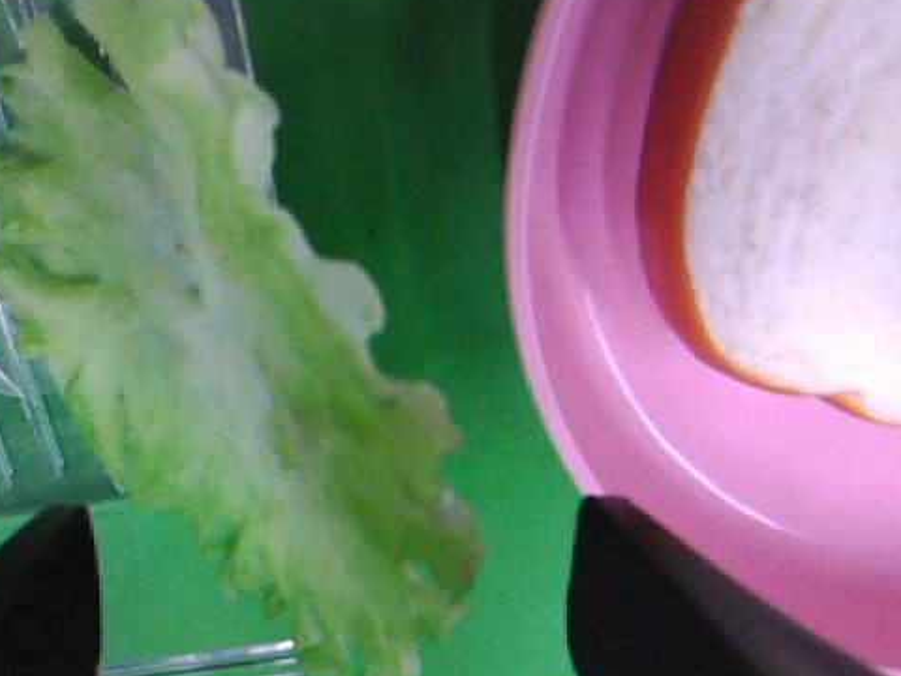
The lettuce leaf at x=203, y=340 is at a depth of 15.5 centimetres.
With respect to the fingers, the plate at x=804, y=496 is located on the right.
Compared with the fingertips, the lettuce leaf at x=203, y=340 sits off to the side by 2.0 centimetres left.
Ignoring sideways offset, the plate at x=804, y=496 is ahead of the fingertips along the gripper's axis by 6.1 centimetres.
